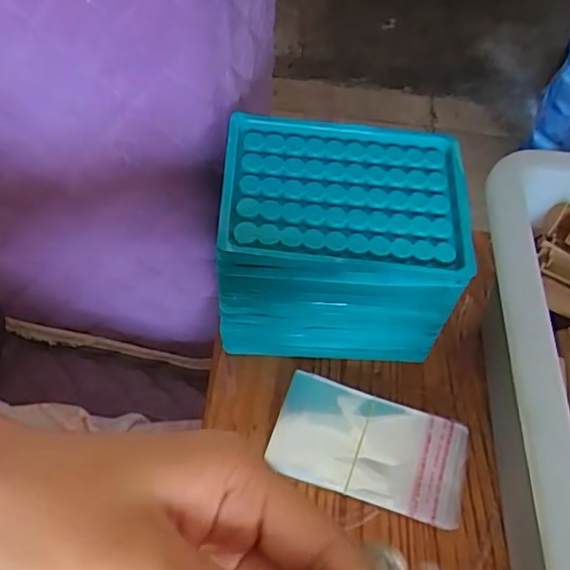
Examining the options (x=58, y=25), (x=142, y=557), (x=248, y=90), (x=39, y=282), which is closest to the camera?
(x=142, y=557)

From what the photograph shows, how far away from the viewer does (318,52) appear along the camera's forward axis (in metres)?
1.34

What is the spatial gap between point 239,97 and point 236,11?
51 millimetres

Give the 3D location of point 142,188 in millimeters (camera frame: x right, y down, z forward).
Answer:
(-87, -59, 358)

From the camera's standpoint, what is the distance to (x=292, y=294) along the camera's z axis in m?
0.31

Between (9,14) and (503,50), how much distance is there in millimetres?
1268

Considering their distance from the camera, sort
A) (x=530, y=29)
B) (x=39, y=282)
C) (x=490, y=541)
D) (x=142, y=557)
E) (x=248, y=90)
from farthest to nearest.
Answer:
(x=530, y=29), (x=39, y=282), (x=248, y=90), (x=490, y=541), (x=142, y=557)

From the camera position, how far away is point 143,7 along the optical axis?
0.905 feet

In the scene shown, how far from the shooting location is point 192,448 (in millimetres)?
159

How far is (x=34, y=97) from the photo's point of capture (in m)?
0.32

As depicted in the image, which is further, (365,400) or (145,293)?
(145,293)

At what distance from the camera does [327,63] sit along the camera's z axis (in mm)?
1353

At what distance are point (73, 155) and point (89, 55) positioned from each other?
0.217ft

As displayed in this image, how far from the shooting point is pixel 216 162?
1.146 feet

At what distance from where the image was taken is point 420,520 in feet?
1.06

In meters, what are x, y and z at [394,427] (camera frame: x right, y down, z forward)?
(0.065, 0.086, 0.350)

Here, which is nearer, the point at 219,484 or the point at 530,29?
the point at 219,484

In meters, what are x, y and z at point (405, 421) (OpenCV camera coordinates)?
(0.072, 0.082, 0.351)

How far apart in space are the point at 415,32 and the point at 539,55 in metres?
0.29

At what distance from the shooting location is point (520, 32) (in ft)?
4.40

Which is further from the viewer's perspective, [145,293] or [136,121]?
[145,293]

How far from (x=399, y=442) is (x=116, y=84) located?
0.26m

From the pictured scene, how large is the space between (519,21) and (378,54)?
1.107 ft
